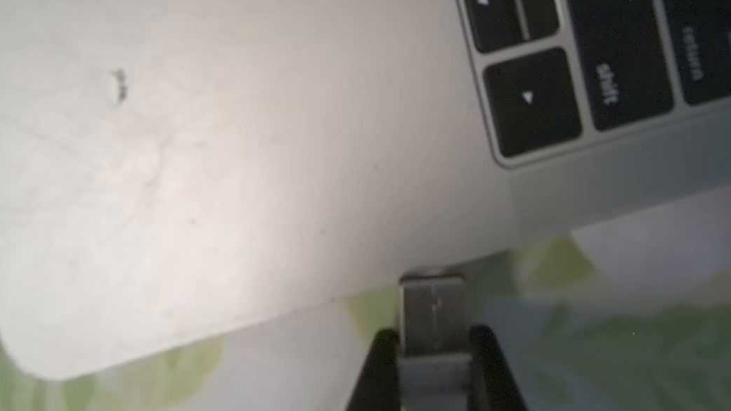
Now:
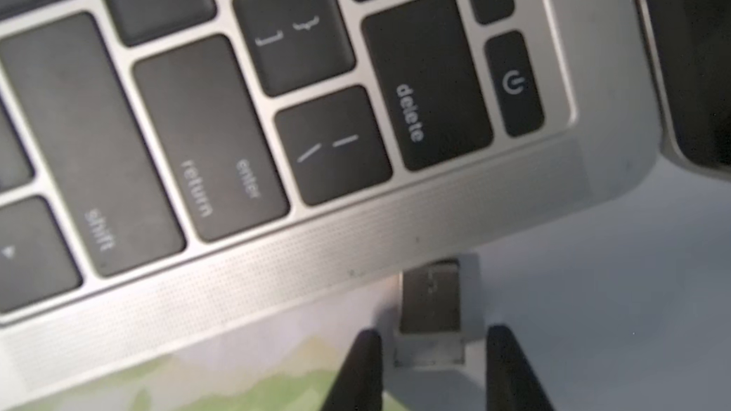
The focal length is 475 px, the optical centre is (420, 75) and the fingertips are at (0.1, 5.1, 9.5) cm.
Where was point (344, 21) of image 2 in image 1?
out of view
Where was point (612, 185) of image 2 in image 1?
out of view
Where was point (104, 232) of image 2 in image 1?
[610, 86]
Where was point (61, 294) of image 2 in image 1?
[561, 142]
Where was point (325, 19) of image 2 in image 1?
out of view
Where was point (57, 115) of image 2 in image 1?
out of view
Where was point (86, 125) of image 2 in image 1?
out of view
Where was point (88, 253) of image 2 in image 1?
[589, 106]
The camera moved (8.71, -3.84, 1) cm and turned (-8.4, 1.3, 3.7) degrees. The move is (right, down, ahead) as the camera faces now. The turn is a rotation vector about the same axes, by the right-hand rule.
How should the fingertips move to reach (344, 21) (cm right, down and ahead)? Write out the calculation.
Match in image 1: out of view, so can't triangulate
Depth by eye ≈ 7.9 cm
Right of the camera = (x − centre x) × depth ÷ focal length = (344 − 420) × 7.9 ÷ 475 = -1.3 cm
Down from the camera = (y − centre y) × depth ÷ focal length = (21 − 75) × 7.9 ÷ 475 = -0.9 cm
From the fingertips = (right, down, depth) − fingertips = (-1.3, -0.9, 7.9) − (0.1, 5.1, 9.5) = (-1.4, -6.0, -1.6) cm
Between the fingers? no
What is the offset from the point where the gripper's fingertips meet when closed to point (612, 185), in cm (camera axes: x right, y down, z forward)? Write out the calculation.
Match in image 1: out of view, so can't triangulate
Depth by eye ≈ 8.8 cm
Right of the camera = (x − centre x) × depth ÷ focal length = (612 − 420) × 8.8 ÷ 475 = 3.6 cm
Down from the camera = (y − centre y) × depth ÷ focal length = (185 − 75) × 8.8 ÷ 475 = 2.0 cm
From the fingertips = (right, down, depth) − fingertips = (3.6, 2.0, 8.8) − (0.1, 5.1, 9.5) = (3.5, -3.1, -0.7) cm
Between the fingers? no
